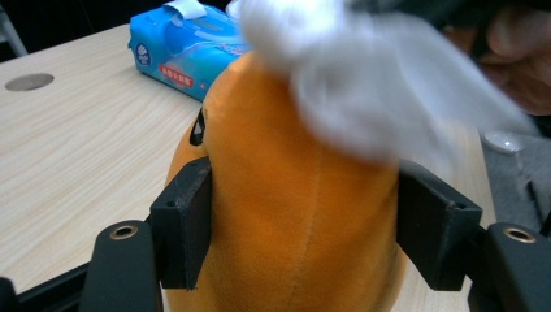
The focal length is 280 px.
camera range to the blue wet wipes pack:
0.30 meters.
